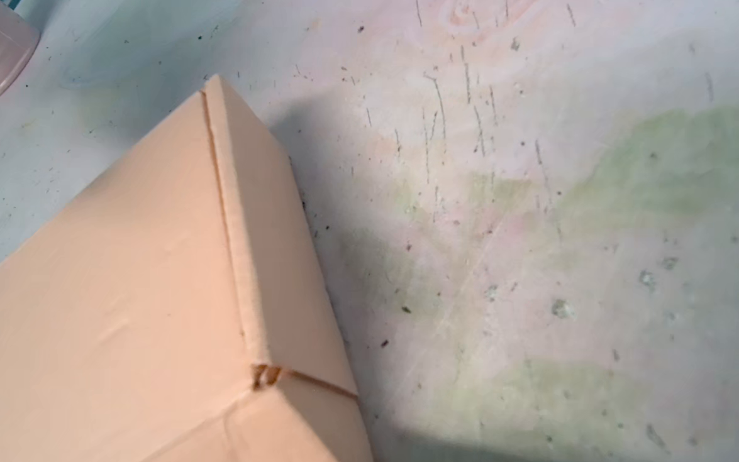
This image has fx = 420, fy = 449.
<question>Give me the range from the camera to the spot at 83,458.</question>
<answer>Roughly 3.9 in</answer>
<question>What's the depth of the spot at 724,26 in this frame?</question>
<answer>Roughly 4.6 in</answer>
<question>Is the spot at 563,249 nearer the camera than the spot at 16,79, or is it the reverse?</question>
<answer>The spot at 563,249</answer>
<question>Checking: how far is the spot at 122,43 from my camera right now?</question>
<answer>Roughly 13.5 in</answer>
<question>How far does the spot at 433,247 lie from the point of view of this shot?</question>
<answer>Roughly 5.1 in</answer>
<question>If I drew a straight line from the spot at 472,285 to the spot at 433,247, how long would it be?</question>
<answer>Roughly 0.7 in</answer>
